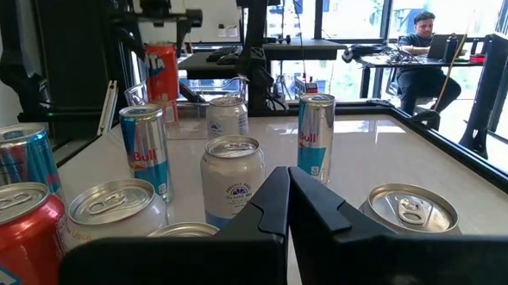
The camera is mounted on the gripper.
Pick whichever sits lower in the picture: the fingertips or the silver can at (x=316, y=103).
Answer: The fingertips.
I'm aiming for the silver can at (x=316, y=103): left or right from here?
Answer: right
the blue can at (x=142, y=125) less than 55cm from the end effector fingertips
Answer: Yep.
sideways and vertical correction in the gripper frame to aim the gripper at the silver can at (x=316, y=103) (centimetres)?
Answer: 6.3 right, 4.6 down
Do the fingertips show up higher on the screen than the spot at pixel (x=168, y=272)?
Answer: Yep.
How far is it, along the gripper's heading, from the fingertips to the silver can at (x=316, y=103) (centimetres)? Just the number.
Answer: 28.1
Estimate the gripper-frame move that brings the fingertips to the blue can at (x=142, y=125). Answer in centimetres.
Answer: 15.4 left, 5.4 down, 21.6 forward
